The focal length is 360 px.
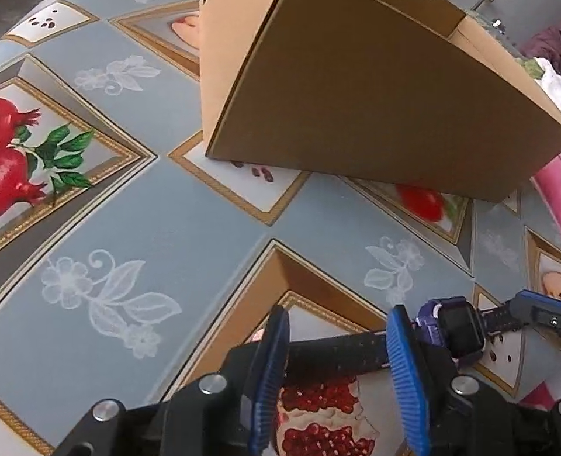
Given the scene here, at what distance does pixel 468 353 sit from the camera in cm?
17.1

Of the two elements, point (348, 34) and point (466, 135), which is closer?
point (348, 34)

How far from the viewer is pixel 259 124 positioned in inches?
6.97

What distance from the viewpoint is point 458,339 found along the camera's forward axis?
17.1 cm

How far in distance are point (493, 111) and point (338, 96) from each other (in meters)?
0.108

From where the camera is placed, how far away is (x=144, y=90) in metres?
0.202

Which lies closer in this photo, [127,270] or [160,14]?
[127,270]

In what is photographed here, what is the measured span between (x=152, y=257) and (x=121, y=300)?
2.4 centimetres

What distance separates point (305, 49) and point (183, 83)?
0.111m

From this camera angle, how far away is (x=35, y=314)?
0.373ft

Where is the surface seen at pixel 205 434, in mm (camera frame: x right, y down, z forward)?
(-16, 41, 62)

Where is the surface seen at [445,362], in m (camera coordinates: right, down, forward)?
(0.041, 0.035, 0.080)

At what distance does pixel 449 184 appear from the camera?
0.874 ft

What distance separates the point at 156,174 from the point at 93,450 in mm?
138

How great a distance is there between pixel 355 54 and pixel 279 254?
102 mm

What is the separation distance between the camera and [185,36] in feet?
0.834

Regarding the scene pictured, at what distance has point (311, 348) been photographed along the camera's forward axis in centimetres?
14.4

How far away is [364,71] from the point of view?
156mm

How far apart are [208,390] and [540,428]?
0.076 metres

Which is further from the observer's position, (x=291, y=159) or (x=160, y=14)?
(x=160, y=14)

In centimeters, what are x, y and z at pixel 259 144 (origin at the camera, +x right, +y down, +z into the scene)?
(-1.2, -4.5, 19.0)

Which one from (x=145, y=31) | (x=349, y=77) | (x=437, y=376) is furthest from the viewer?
(x=145, y=31)

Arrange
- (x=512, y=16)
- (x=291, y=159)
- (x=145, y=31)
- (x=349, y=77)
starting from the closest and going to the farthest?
1. (x=349, y=77)
2. (x=291, y=159)
3. (x=145, y=31)
4. (x=512, y=16)
